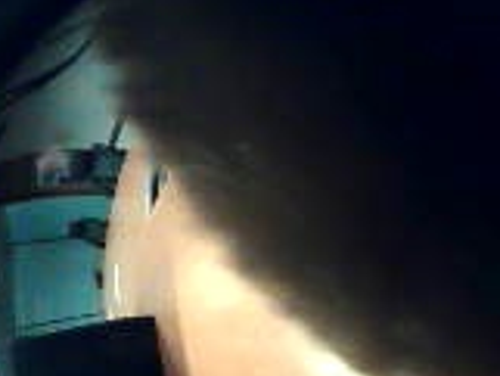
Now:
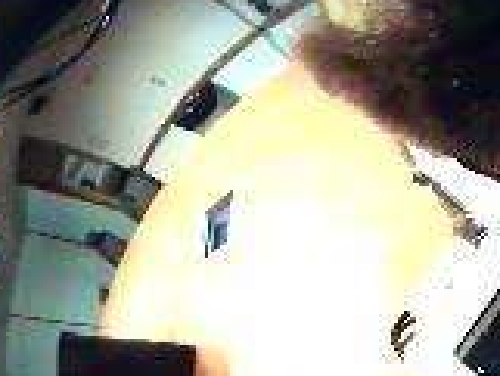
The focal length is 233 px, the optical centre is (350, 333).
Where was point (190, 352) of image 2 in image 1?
[151, 324]
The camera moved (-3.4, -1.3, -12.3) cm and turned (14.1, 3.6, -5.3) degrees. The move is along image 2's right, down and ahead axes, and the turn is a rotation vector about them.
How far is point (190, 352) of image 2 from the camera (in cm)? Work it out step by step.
In image 1: (151, 324)
Lens distortion: too large to triangulate
Depth by eye ~ 43.4 cm
